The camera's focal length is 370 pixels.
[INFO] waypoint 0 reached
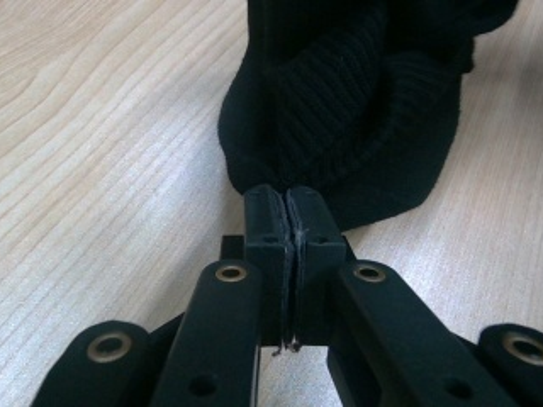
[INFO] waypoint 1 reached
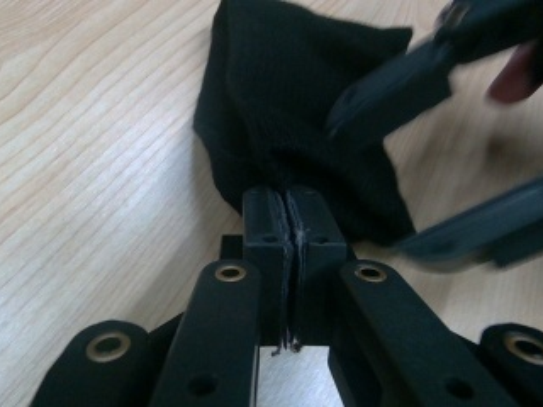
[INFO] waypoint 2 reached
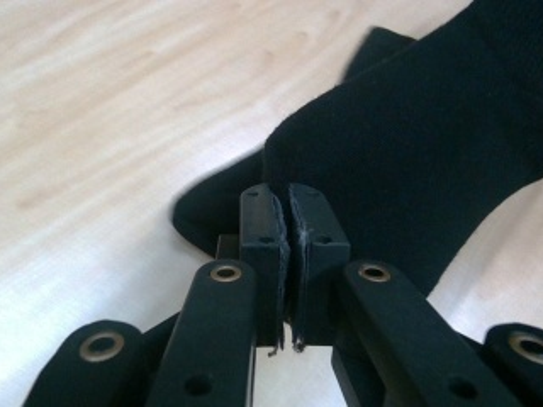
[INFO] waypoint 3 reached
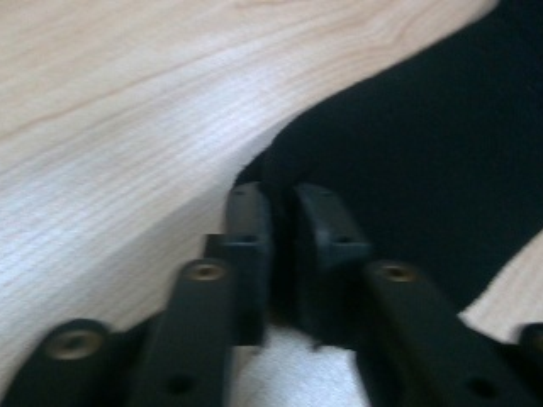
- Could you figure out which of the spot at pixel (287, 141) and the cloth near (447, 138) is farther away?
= cloth near (447, 138)
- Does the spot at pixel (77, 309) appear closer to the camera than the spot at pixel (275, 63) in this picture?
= yes
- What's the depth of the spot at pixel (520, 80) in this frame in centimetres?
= 17.1
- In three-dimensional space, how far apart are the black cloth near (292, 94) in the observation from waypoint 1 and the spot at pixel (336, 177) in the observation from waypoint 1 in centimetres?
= 4.7
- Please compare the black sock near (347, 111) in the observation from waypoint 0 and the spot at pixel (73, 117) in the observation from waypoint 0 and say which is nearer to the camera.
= black sock near (347, 111) in the observation from waypoint 0
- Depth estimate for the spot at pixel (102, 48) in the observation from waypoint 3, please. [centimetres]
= 12.4
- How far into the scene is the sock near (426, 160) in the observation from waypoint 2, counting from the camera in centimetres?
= 13.3
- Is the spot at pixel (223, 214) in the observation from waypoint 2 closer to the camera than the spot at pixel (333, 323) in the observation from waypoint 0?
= no
